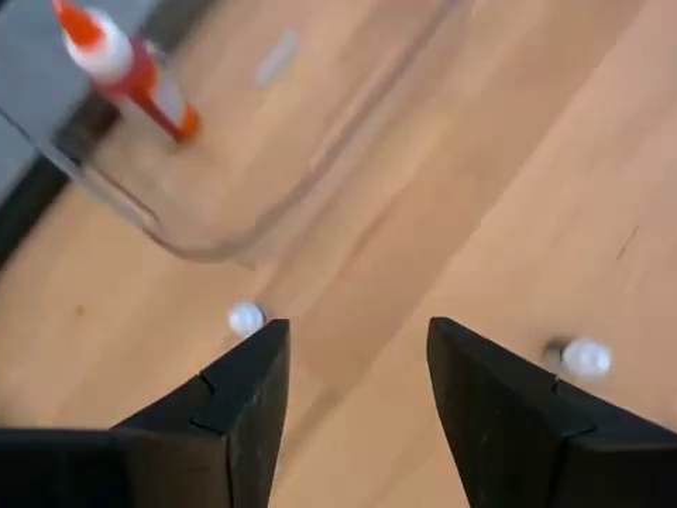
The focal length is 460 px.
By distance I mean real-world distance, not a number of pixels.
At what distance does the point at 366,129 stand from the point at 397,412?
18.1 centimetres

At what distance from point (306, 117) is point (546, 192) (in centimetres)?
16.1

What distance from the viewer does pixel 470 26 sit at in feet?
1.03

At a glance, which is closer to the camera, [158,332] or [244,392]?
[244,392]

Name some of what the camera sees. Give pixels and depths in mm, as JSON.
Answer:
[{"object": "small white-capped vial", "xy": [247, 318], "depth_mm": 285}]

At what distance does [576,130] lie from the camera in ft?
0.99

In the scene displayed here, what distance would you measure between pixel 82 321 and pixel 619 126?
36.8 cm

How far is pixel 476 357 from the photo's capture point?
3.25 inches

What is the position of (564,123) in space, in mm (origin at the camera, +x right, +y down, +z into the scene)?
(144, -83, 302)

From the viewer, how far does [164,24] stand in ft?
1.04

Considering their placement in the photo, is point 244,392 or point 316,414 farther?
point 316,414

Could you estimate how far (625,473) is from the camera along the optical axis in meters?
0.05

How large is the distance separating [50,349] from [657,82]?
1.408ft

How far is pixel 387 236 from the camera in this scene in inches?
11.53

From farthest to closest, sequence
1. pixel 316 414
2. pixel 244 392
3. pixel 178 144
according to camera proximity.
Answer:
pixel 178 144 > pixel 316 414 > pixel 244 392

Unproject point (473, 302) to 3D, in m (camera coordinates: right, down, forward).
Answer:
(0.081, 0.030, 0.284)

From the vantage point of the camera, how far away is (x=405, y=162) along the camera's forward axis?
30.1 cm

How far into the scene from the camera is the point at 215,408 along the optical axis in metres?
0.06
